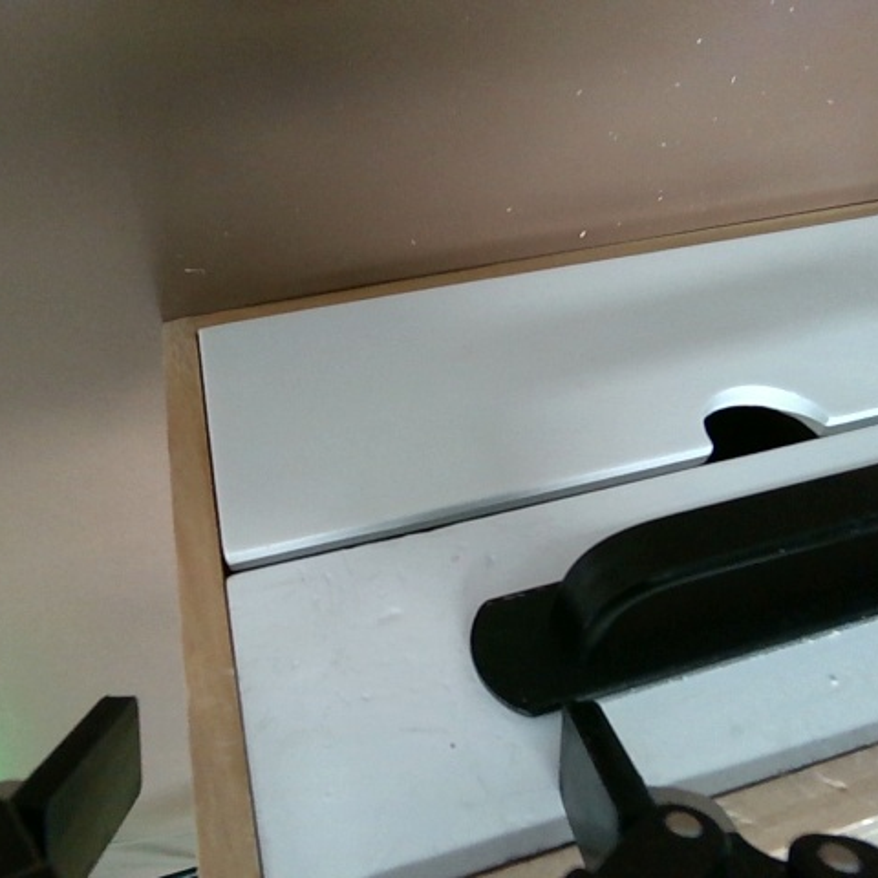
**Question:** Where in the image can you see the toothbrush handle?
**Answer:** The camera can't see the toothbrush handle from here.

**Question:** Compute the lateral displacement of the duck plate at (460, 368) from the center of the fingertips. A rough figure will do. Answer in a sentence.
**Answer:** The camera can't see the duck plate from here.

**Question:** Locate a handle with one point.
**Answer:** (719, 595)

